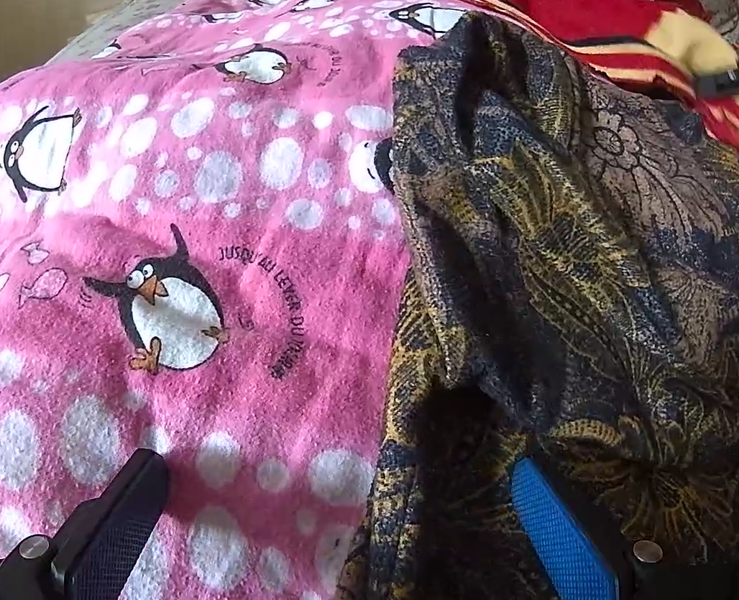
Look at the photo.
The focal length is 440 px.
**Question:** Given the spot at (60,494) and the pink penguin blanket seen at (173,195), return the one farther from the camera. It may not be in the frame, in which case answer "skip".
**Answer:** pink penguin blanket seen at (173,195)

